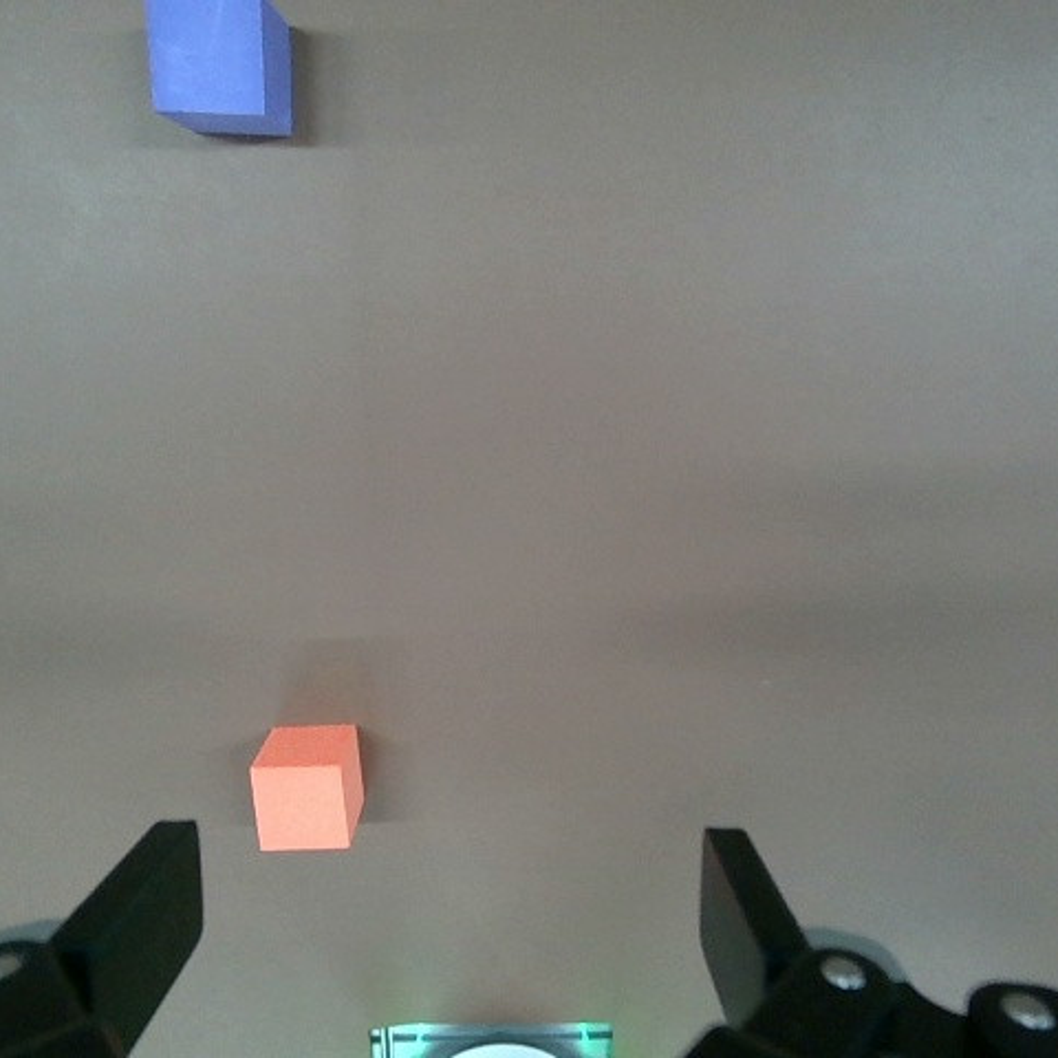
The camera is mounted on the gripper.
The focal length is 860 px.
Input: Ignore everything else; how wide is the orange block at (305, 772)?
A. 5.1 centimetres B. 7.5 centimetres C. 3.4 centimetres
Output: B
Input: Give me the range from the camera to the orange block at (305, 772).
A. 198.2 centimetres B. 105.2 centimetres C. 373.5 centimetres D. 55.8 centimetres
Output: D
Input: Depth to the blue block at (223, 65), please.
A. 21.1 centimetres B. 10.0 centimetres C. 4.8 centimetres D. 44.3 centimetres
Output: D
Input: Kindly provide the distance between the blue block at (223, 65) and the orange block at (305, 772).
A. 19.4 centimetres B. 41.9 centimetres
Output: B
